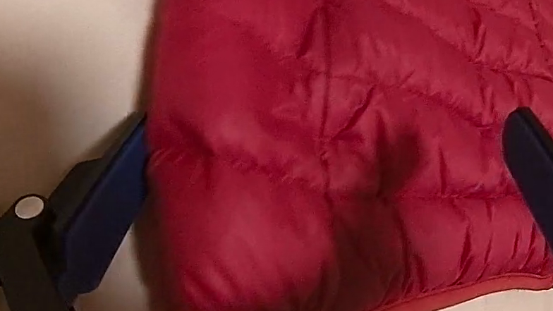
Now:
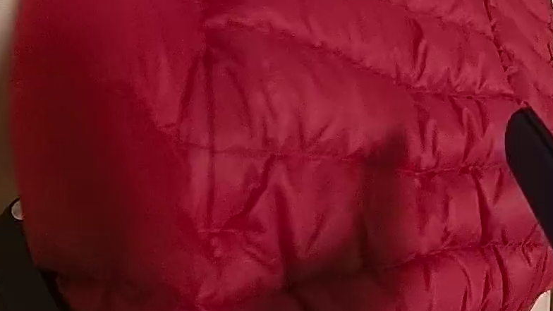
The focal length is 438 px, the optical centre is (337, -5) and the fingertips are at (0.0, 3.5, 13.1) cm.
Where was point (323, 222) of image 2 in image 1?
[412, 143]
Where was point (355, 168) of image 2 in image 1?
[435, 107]
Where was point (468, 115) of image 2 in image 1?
[518, 88]
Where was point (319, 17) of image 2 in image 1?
out of view
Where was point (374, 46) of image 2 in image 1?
[446, 22]
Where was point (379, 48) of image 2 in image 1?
[450, 24]
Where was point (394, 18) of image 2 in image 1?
[460, 4]
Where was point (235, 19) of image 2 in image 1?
out of view
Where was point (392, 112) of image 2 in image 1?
[461, 73]
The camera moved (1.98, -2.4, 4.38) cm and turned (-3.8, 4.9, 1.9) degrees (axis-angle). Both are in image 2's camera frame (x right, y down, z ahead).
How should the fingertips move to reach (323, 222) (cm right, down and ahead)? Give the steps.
Same point in image 1: (412, 143)
Lens distortion: too large to triangulate
Depth ~ 10.4 cm
Right of the camera ~ -0.4 cm
Down from the camera ~ 6.0 cm
Offset = (right, down, depth) - fingertips = (-0.4, 6.0, 10.4) - (0.0, 3.5, 13.1) = (-0.4, 2.5, -2.7) cm
Between the fingers? maybe
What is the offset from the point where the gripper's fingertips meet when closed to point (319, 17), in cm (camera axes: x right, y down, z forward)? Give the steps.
Same point in image 1: out of view, so can't triangulate
Depth ~ 13.5 cm
Right of the camera = (x - centre x) * depth / focal length = (319 - 337) * 13.5 / 438 = -0.6 cm
Down from the camera = (y - centre y) * depth / focal length = (17 - (-5)) * 13.5 / 438 = 0.7 cm
Offset = (right, down, depth) - fingertips = (-0.6, 0.7, 13.5) - (0.0, 3.5, 13.1) = (-0.6, -2.8, 0.4) cm
Between the fingers? no
